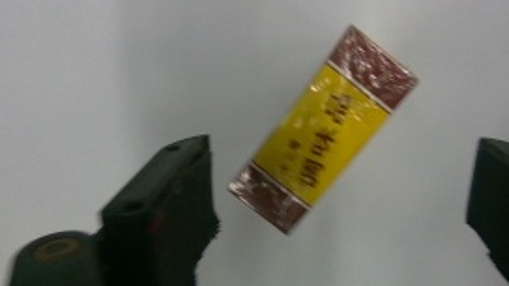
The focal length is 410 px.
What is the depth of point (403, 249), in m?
0.25
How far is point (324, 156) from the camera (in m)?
0.12
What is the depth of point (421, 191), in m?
0.24
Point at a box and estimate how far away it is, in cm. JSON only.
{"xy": [320, 131], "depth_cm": 11.4}
